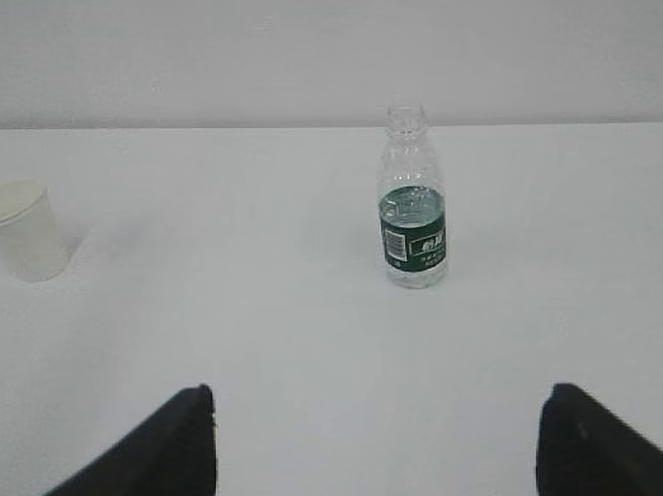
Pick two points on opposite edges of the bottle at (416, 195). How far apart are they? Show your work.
Actual size ≈ 5.6 cm
Edges: (379, 197), (444, 195)
Size in pixels = √((444 − 379)² + (197 − 195)²) = 65 px
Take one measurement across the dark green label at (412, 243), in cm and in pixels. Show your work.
Actual size ≈ 5.5 cm
Edges: (383, 245), (444, 242)
Size in pixels = √((444 − 383)² + (245 − 242)²) = 61 px
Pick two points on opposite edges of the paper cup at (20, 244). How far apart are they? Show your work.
Actual size ≈ 9.4 cm
Edges: (1, 187), (33, 280)
Size in pixels = √((33 − 1)² + (280 − 187)²) = 98 px
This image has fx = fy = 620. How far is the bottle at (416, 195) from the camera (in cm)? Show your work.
Distance = focal length × actual size / size in pixels = 620 × 5.6 / 65 = 53.4 cm
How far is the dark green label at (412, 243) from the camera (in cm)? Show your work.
Distance = focal length × actual size / size in pixels = 620 × 5.5 / 61 = 55.9 cm
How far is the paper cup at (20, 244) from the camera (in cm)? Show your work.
Distance = focal length × actual size / size in pixels = 620 × 9.4 / 98 = 59.5 cm
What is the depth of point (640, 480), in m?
0.082
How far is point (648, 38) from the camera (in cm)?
71.8
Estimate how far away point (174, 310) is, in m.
0.587
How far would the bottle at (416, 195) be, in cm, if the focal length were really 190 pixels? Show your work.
Distance = focal length × actual size / size in pixels = 190 × 5.6 / 65 = 16.4 cm
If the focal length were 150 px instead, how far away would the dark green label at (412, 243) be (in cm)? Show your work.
Distance = focal length × actual size / size in pixels = 150 × 5.5 / 61 = 13.5 cm
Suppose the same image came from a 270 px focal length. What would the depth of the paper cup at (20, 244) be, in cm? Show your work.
Distance = focal length × actual size / size in pixels = 270 × 9.4 / 98 = 25.9 cm
